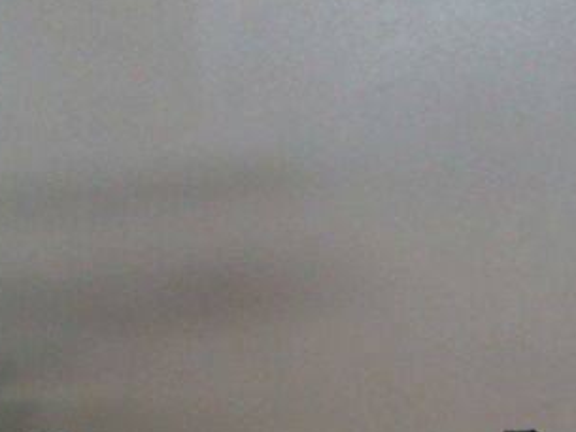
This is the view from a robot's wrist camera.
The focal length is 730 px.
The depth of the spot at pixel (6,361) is 67.4cm.
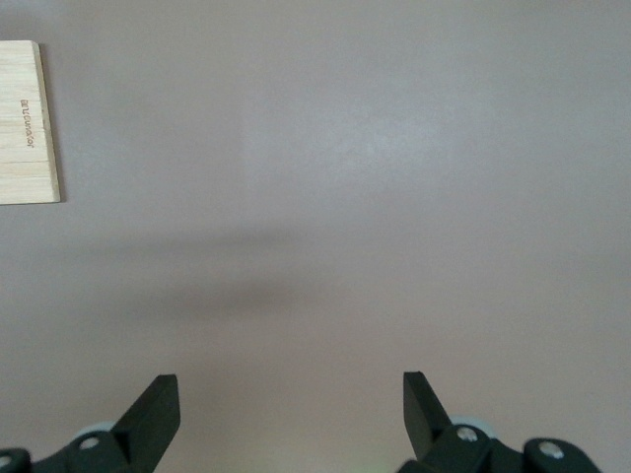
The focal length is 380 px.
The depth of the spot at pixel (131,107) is 58.8cm.
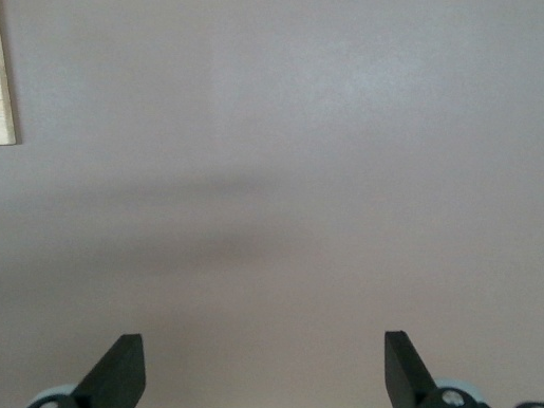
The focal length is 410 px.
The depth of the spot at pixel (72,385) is 70.6cm.
